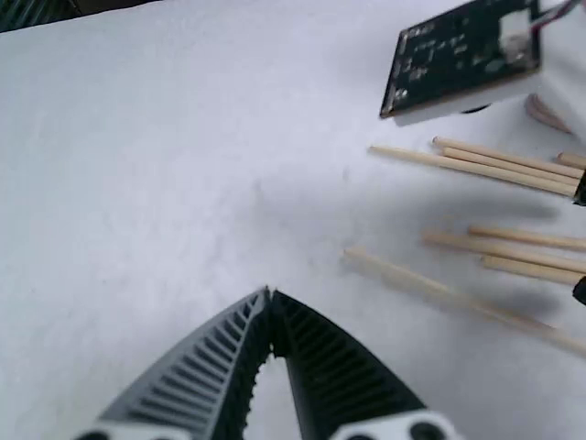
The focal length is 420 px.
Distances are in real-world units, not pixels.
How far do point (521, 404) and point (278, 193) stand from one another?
0.465 ft

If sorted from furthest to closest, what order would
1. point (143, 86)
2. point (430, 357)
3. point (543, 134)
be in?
point (143, 86)
point (543, 134)
point (430, 357)

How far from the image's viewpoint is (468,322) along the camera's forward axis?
181 millimetres

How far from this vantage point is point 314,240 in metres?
0.207

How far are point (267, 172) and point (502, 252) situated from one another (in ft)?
0.405

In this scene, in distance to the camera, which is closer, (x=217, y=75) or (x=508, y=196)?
(x=508, y=196)

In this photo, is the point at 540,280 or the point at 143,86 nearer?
the point at 540,280

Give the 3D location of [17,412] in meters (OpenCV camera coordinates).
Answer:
(-0.118, 0.088, 0.184)

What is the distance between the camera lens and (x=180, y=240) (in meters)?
0.216

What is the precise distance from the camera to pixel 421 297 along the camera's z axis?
188mm

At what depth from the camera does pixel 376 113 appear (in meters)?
0.242

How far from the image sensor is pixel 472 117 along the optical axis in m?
0.232

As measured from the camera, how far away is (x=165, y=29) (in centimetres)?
31.0

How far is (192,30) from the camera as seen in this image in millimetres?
305

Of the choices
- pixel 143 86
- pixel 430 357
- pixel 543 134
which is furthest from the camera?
pixel 143 86

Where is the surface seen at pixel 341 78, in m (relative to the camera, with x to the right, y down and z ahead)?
(0.035, -0.085, 0.260)

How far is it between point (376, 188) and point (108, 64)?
0.695ft

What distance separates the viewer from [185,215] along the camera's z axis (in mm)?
223

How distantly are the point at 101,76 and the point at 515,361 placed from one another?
297mm

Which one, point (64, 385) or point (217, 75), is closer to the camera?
point (64, 385)

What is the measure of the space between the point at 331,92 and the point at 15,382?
225mm

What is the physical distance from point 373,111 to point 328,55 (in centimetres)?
5.7

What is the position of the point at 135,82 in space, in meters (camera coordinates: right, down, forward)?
(-0.101, -0.089, 0.282)
